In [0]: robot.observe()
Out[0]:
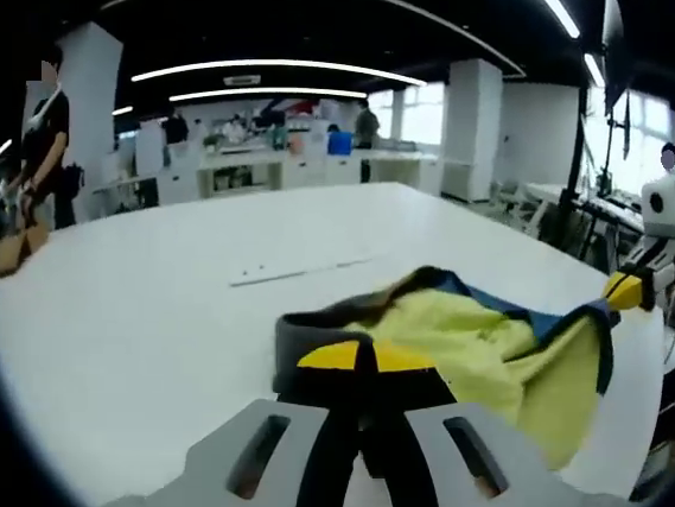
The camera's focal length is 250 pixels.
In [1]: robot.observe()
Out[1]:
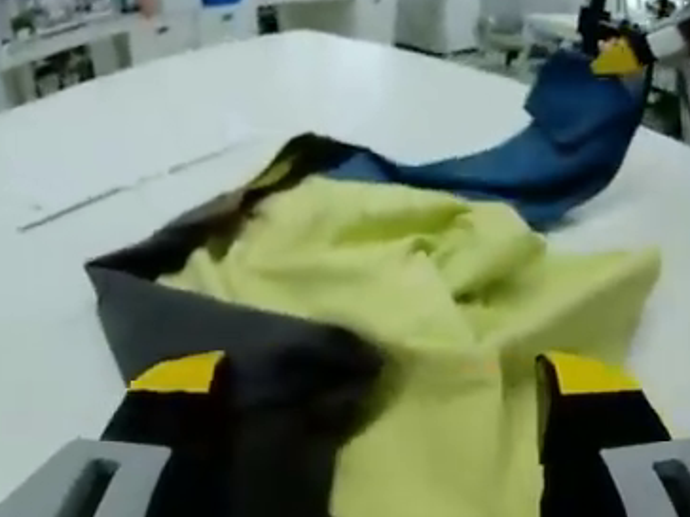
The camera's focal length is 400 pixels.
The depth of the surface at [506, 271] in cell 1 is 23 centimetres.
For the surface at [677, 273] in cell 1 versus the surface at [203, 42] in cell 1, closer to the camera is the surface at [677, 273] in cell 1.
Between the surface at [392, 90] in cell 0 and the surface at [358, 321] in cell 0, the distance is 617 centimetres.
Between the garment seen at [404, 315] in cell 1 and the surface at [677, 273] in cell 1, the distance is 22 centimetres.
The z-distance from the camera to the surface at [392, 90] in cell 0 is 494 centimetres.
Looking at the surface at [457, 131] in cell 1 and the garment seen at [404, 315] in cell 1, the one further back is the surface at [457, 131] in cell 1.
